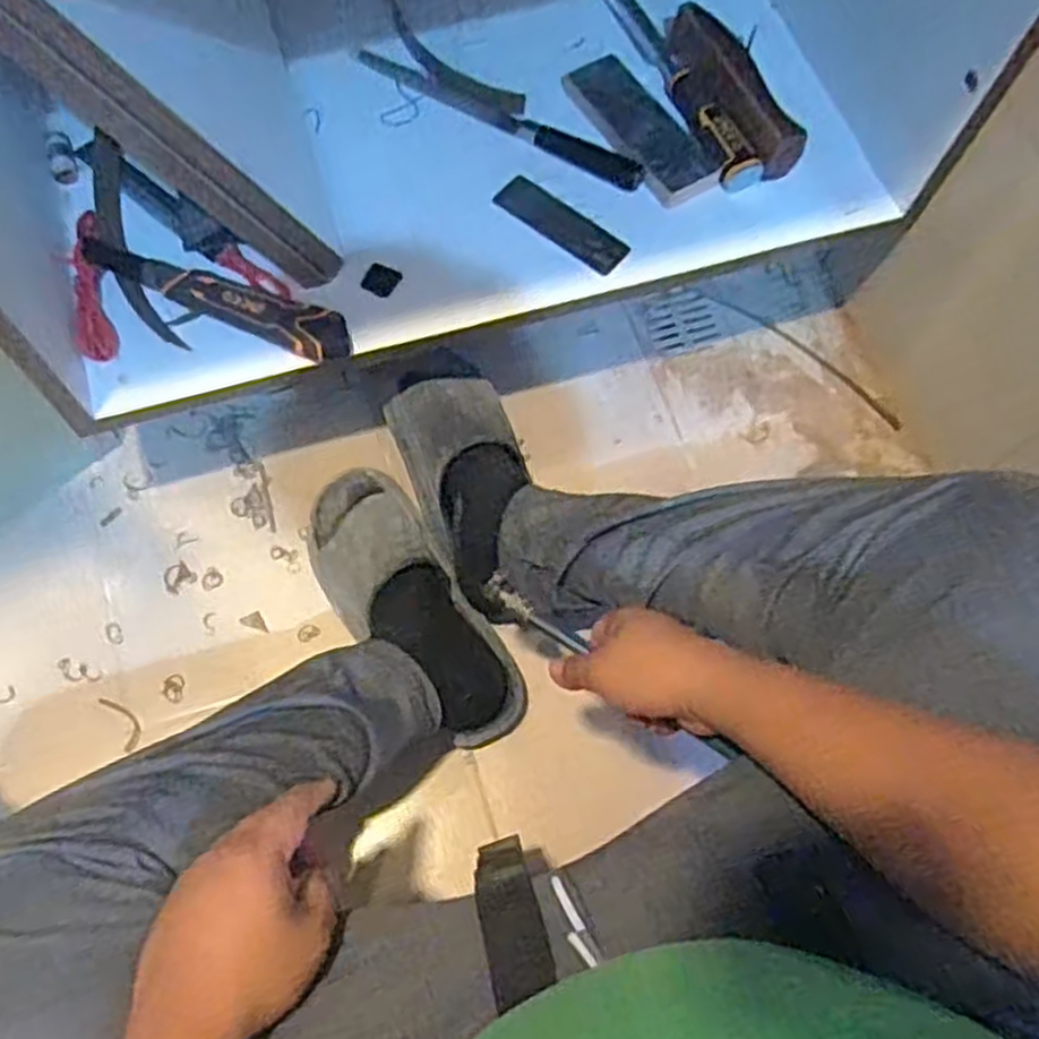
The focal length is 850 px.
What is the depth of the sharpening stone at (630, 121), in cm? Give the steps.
Endpoints: (584, 65), (698, 194)
Real span ≈ 16.4 cm
Span in pixels = sqrt((698 - 584)^2 + (194 - 65)^2) = 172 px
Depth = focal length * real span / span in pixels = 850 * 16.4 / 172 = 81.0 cm
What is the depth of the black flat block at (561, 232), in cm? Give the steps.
Endpoints: (503, 186), (620, 264)
Real span ≈ 13.1 cm
Span in pixels = sqrt((620 - 503)^2 + (264 - 186)^2) = 141 px
Depth = focal length * real span / span in pixels = 850 * 13.1 / 141 = 79.0 cm
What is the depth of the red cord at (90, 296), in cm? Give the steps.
Endpoints: (80, 216), (107, 363)
Real span ≈ 13.4 cm
Span in pixels = sqrt((107 - 80)^2 + (363 - 216)^2) = 149 px
Depth = focal length * real span / span in pixels = 850 * 13.4 / 149 = 76.4 cm
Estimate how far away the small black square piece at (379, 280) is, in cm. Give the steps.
Endpoints: (365, 271), (396, 288)
Real span ≈ 3.2 cm
Span in pixels = sqrt((396 - 365)^2 + (288 - 271)^2) = 35 px
Depth = focal length * real span / span in pixels = 850 * 3.2 / 35 = 77.7 cm
